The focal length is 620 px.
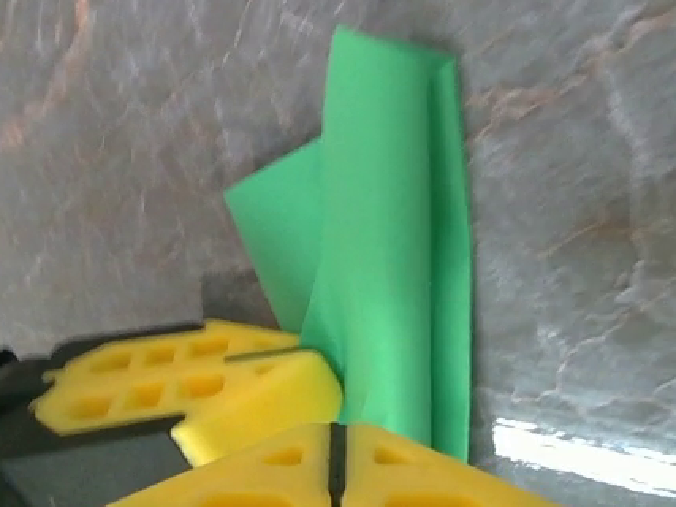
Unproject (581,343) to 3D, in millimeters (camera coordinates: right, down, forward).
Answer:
(45, 16, 114)

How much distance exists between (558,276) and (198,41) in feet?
0.348

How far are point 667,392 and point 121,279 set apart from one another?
168 mm

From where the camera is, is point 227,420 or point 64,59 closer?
point 227,420

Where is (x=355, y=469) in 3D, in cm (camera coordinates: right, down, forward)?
(0.2, 2.6, 7.6)

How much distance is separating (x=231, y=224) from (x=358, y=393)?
5.9 cm

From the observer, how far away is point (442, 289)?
12.7 centimetres

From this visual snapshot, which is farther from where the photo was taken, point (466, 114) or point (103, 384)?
point (103, 384)

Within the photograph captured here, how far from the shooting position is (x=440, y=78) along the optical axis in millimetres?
114

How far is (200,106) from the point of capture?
16.4 cm

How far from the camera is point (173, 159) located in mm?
177

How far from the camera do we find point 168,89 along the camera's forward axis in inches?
6.71

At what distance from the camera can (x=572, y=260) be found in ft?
0.365

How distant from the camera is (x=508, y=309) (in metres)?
0.122

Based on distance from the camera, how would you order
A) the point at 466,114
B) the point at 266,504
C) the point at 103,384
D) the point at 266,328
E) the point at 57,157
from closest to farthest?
the point at 266,504, the point at 466,114, the point at 103,384, the point at 266,328, the point at 57,157

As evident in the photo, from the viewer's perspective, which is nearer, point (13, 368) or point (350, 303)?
point (350, 303)

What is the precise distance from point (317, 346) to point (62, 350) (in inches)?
2.67

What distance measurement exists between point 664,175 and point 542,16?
1.31 inches

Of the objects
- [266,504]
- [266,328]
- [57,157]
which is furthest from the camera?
[57,157]

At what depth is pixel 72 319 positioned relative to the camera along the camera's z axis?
0.795 feet

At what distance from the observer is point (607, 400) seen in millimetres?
114

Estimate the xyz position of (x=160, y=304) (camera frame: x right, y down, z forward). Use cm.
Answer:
(-5.7, 1.6, 20.0)

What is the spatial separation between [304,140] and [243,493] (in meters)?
0.090
